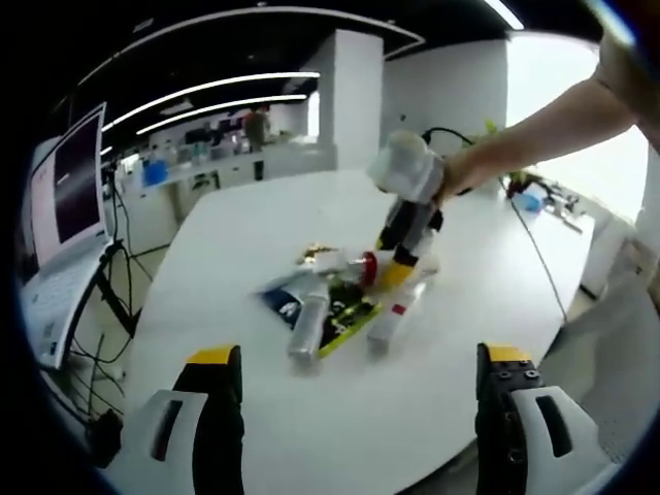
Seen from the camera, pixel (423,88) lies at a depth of 87.2 inches.
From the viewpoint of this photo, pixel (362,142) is 104.8 inches away.
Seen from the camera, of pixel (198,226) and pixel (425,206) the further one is pixel (198,226).
